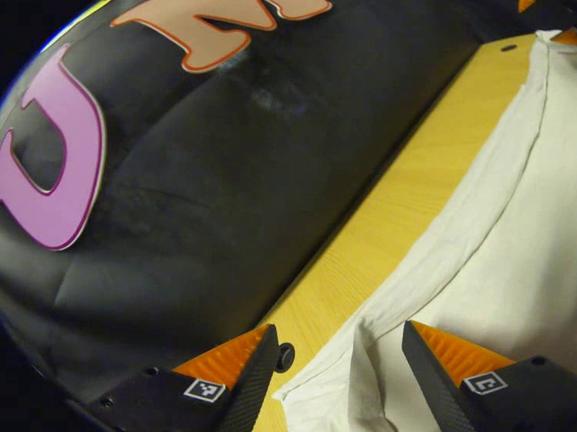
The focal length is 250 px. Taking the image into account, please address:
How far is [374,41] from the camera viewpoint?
32.7 cm

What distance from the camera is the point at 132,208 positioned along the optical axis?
0.942 feet

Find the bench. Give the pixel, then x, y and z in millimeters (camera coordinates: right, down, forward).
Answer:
[385, 225], at (126, 14, 304)

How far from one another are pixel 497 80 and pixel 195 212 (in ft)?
1.893

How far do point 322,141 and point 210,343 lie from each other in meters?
0.435

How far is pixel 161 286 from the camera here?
32.6cm

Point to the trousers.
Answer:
[563,202]

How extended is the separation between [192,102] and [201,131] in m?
0.049

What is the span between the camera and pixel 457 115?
1.031 ft

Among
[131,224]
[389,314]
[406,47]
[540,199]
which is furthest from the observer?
[406,47]

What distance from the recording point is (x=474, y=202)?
18.2 cm

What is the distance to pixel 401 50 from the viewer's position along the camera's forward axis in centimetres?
34.2

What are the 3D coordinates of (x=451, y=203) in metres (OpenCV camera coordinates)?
(0.163, -0.016, 0.209)

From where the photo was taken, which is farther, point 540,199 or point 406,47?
point 406,47

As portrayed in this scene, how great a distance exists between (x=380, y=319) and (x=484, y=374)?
150 mm

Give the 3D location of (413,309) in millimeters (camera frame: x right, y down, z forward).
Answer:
(102, 91, 175)

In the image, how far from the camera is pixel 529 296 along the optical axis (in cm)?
9.1

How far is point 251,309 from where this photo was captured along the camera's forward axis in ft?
1.293

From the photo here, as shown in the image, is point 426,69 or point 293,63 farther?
point 426,69
